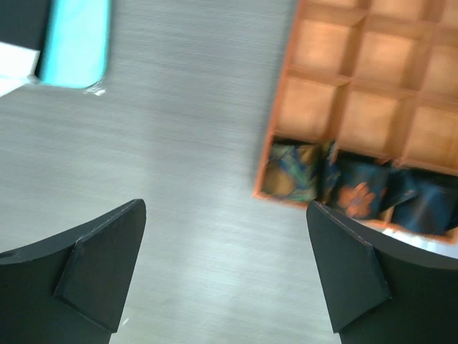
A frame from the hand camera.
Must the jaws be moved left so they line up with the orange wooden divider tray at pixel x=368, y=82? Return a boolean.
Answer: false
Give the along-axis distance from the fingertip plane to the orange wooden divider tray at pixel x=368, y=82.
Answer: 0.230 meters
